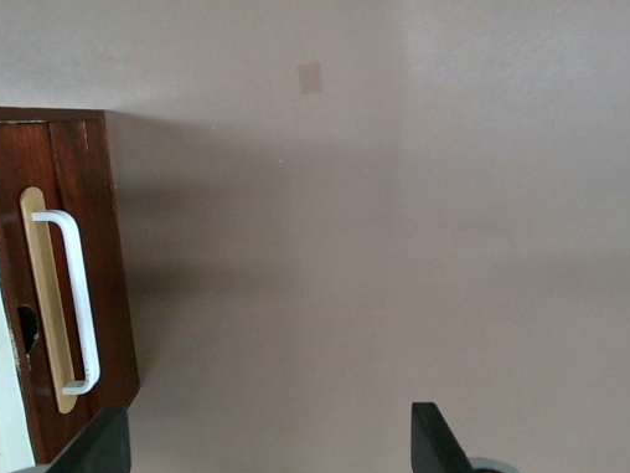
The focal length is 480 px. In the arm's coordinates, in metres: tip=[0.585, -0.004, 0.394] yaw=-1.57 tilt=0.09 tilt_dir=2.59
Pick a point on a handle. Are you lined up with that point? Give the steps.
Handle: at (79, 301)
Spot straight below the gripper: (306, 196)
Gap right in the image ~ -0.193 m
Gap up in the image ~ -0.065 m
Image right, in the arm's axes = (cos(yaw), sin(yaw)) = (cos(-1.57), sin(-1.57)) = (0.001, -1.000)
Image up, in the arm's axes = (-sin(yaw), cos(yaw)) = (1.000, 0.001)
Move = gap right * image right + gap up * image up = -0.193 * (0.001, -1.000) + (-0.065) * (1.000, 0.001) = (-0.065, 0.193) m
Target = tip + move = (0.585, -0.004) + (-0.065, 0.193) = (0.520, 0.189) m
Length of the move = sqrt((-0.065)**2 + 0.193**2) = 0.204 m
Lined up (within 0.02 m)? 0.204 >= 0.02, so no
